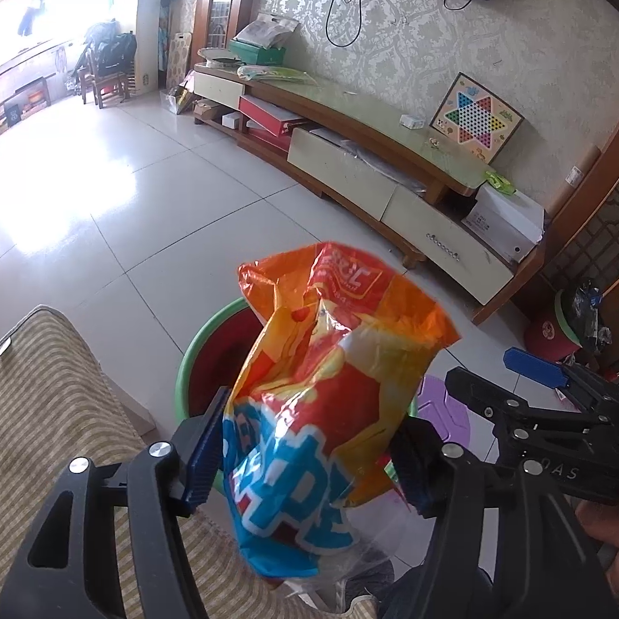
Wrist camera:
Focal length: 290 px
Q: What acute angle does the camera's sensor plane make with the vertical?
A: approximately 55°
